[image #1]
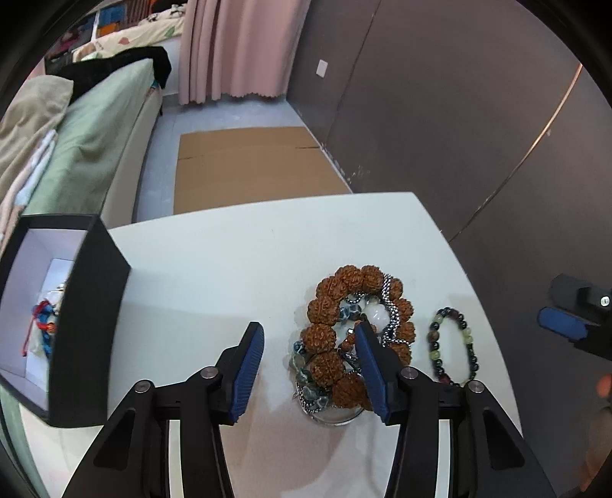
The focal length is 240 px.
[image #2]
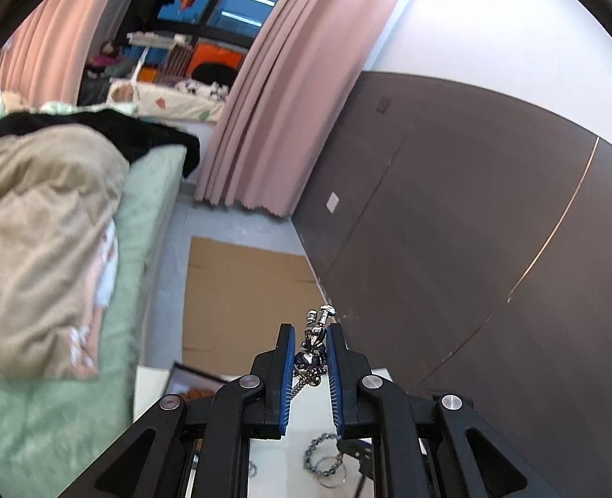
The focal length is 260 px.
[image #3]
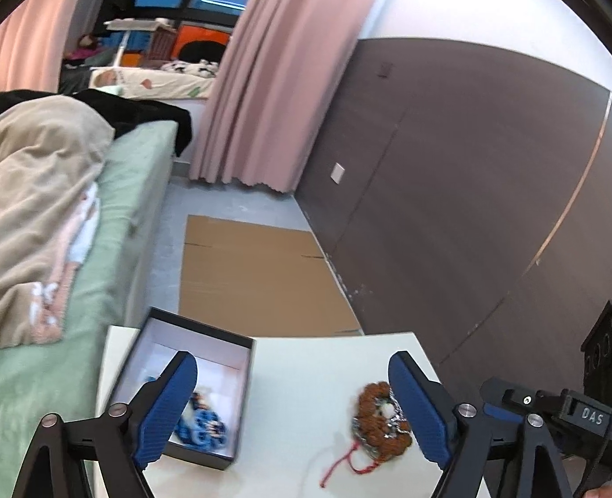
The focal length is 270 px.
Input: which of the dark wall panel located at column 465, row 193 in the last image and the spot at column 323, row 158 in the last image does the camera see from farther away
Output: the spot at column 323, row 158 in the last image
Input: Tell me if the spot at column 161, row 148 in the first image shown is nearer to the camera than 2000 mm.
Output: yes
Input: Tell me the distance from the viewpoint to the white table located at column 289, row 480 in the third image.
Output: about 181 mm
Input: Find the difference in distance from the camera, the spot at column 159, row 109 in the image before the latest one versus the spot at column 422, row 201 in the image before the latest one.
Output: about 322 mm
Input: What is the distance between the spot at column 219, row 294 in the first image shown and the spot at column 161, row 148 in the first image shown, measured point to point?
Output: about 1104 mm
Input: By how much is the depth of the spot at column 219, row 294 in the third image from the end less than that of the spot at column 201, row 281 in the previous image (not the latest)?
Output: 925 mm
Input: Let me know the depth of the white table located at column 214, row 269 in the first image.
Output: about 156 mm
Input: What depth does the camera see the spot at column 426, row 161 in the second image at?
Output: about 895 mm
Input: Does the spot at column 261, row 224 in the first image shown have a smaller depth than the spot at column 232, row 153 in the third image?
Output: yes
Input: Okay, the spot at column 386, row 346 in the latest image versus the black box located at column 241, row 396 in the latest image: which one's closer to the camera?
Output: the black box located at column 241, row 396 in the latest image
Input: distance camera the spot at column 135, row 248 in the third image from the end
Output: about 148 mm
